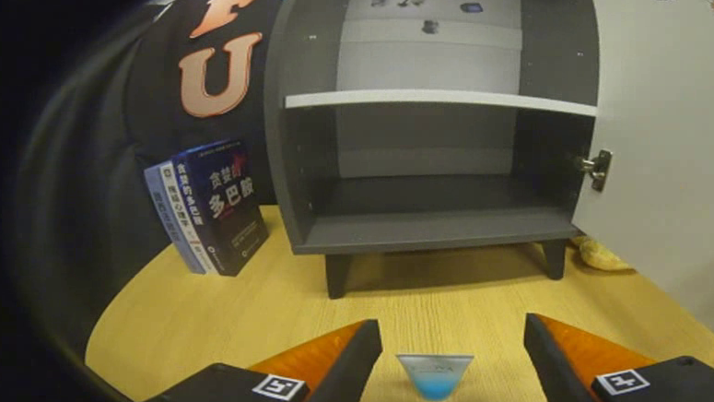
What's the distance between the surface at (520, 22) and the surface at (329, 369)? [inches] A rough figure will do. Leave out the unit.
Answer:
28
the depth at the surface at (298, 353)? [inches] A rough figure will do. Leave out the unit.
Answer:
4
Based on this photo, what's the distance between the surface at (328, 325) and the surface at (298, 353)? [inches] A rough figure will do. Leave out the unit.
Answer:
11
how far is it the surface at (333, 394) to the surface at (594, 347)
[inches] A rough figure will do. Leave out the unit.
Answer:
4
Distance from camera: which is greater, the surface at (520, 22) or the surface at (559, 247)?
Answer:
surface at (520, 22)
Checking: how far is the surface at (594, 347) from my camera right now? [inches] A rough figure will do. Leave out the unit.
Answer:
3
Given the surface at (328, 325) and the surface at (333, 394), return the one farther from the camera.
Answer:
surface at (328, 325)
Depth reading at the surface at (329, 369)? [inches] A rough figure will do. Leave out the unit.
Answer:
4
